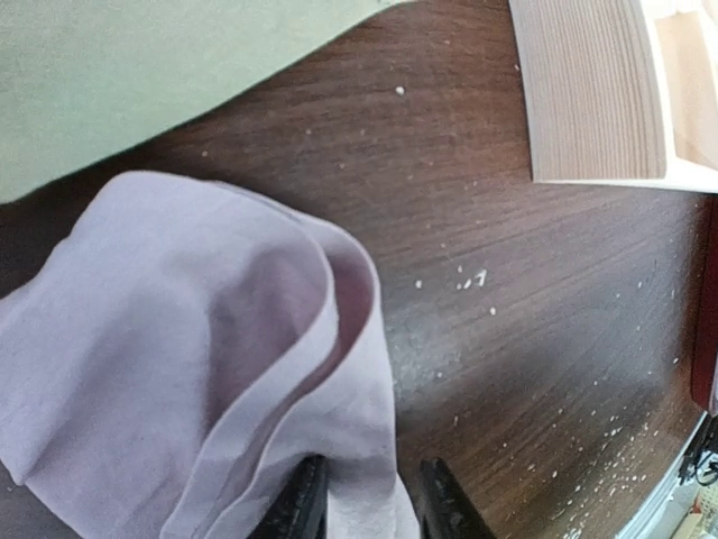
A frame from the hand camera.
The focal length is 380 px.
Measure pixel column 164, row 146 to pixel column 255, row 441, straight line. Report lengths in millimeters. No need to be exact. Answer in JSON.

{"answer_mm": 69}

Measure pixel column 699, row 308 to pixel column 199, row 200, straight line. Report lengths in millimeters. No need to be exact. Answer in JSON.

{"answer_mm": 369}

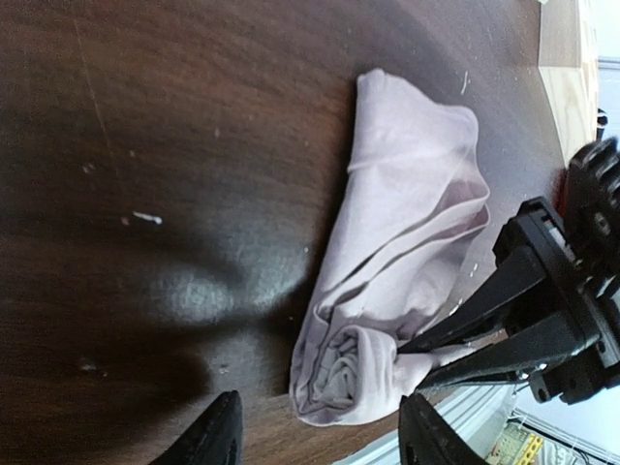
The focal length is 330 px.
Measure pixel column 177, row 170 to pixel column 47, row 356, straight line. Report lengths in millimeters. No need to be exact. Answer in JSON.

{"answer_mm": 64}

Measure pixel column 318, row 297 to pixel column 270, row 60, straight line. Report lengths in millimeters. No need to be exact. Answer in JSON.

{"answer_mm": 82}

